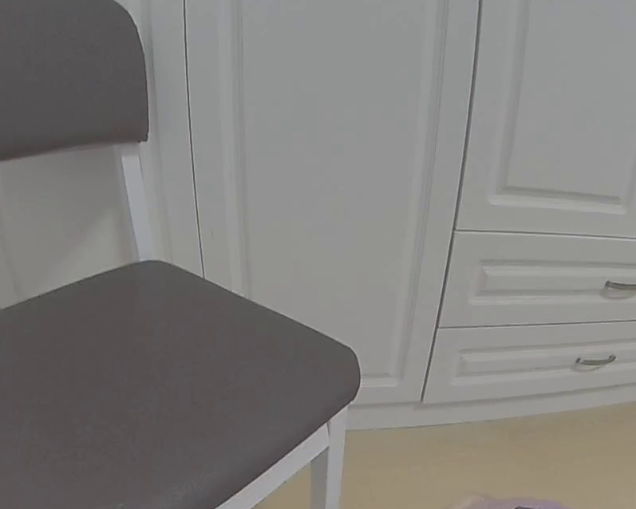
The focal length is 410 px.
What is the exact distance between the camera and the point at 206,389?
0.301 meters

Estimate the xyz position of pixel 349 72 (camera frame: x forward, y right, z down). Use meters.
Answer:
(0.553, 0.042, -0.252)

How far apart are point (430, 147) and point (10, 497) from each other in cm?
62.4

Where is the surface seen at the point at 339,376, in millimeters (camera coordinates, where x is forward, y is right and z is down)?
(324, 17, 98)

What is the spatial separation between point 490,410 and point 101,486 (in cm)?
82.9

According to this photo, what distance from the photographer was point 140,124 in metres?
0.508

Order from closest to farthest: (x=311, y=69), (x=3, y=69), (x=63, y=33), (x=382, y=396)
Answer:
(x=3, y=69) < (x=63, y=33) < (x=311, y=69) < (x=382, y=396)

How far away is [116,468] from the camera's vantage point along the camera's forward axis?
0.223m

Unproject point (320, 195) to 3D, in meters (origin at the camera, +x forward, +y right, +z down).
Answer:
(0.616, 0.003, -0.089)

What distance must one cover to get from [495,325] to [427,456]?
0.970ft

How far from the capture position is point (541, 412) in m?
0.845

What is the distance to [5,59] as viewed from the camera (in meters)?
0.366

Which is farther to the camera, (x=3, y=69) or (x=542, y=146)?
(x=542, y=146)

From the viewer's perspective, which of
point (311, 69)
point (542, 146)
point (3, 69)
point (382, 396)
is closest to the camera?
point (3, 69)

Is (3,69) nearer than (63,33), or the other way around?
(3,69)

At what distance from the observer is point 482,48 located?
54.8 centimetres

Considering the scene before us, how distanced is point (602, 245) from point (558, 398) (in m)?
0.383

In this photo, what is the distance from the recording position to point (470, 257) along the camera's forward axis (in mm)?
671

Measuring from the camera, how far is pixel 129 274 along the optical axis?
0.492 meters

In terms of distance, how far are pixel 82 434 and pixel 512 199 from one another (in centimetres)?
65.6

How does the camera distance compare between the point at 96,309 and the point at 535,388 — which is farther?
the point at 535,388

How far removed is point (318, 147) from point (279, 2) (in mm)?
205

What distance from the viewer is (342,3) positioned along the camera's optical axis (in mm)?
517
